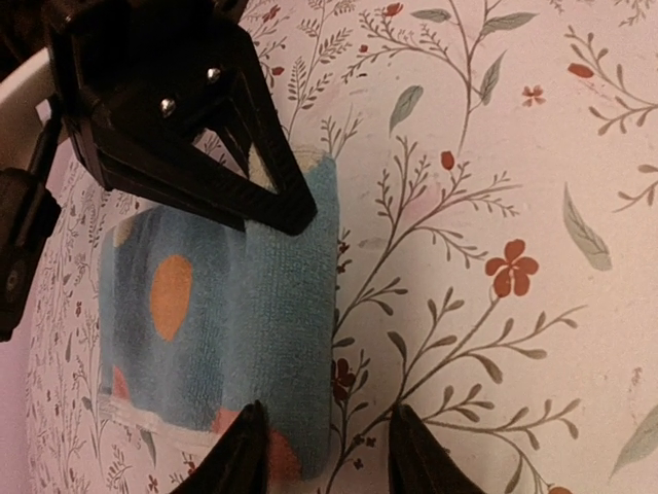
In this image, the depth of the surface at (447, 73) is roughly fourteen centimetres.
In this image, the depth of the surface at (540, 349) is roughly nine centimetres.
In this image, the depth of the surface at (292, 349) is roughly eleven centimetres.
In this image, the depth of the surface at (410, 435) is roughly seven centimetres.
